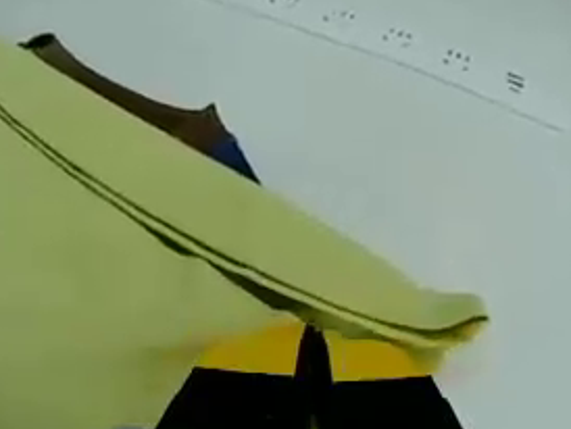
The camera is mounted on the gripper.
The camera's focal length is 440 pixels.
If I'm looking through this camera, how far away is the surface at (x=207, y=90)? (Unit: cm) 20.5
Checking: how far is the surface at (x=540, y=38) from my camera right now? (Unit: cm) 30.4
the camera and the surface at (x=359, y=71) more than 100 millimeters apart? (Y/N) Y.
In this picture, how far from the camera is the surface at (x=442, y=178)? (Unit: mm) 184
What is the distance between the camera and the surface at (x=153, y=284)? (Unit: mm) 127
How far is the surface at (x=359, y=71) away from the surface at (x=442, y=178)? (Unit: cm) 8.4
